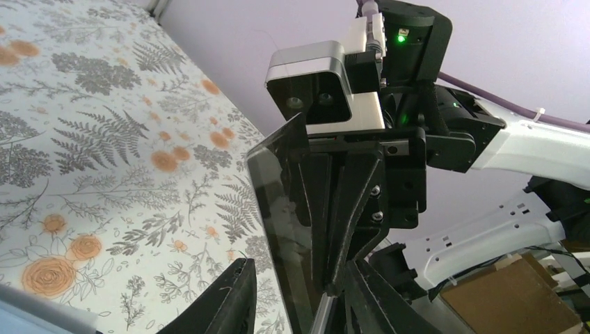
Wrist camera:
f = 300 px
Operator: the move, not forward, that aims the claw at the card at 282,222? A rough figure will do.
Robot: left 1 centimeter / up 1 centimeter
